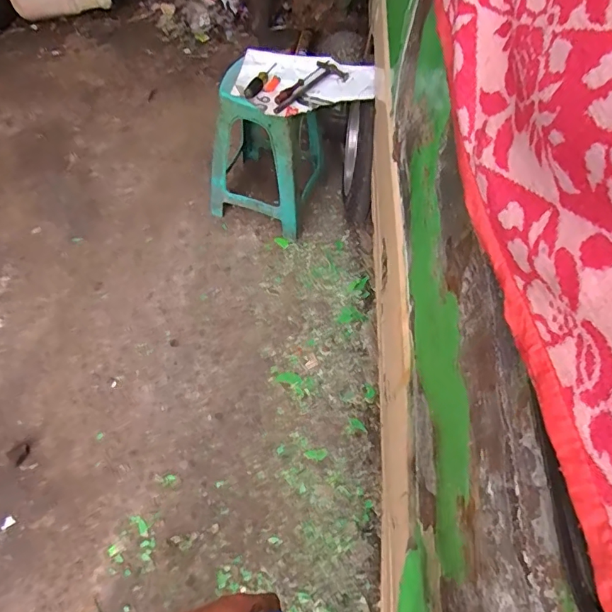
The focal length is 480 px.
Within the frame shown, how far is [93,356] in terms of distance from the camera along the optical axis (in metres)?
1.407

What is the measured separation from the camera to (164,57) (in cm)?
212.2

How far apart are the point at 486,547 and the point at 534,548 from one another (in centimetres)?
7.7

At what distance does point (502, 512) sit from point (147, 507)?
3.360ft

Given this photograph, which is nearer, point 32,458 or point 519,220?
point 519,220

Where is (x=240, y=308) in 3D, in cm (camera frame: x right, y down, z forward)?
(-20.4, 0.9, 149.4)

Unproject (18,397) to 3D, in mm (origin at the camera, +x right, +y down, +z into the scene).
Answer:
(-784, 250, 1314)

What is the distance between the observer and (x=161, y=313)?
1.494 m

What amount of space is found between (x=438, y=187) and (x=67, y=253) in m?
1.334

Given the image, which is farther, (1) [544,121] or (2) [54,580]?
(2) [54,580]

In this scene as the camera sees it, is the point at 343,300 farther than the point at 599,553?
Yes

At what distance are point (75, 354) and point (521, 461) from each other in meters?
1.303

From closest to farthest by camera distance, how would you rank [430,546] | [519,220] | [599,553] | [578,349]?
[599,553] → [578,349] → [519,220] → [430,546]

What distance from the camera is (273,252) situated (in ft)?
5.268

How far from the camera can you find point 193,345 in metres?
1.444

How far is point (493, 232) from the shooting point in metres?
0.471

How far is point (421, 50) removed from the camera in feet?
2.742

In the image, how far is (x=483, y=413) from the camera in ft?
1.547

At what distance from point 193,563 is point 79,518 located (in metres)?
0.308

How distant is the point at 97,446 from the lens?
4.185 ft

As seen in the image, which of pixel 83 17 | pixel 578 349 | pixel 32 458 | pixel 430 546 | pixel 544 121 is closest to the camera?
pixel 578 349

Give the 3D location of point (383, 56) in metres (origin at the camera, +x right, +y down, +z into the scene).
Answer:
(0.193, -0.625, 1.207)

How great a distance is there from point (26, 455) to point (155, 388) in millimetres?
359
